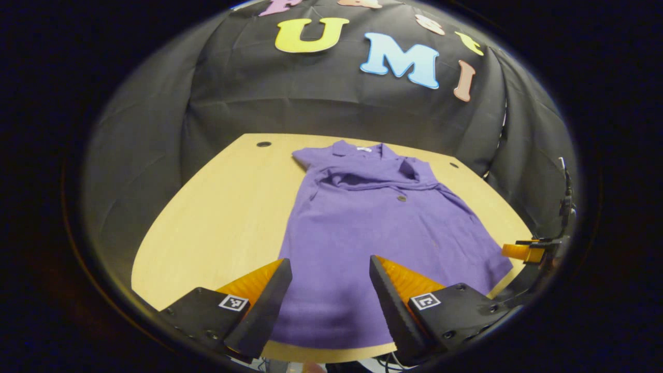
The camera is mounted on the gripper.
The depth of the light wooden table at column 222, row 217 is 255 millimetres.
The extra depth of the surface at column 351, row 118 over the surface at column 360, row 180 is 272 millimetres.
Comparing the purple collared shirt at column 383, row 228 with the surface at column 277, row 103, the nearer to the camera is the purple collared shirt at column 383, row 228.
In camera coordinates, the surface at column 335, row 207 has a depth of 311 millimetres.
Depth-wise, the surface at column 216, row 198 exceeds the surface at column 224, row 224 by 51 millimetres.
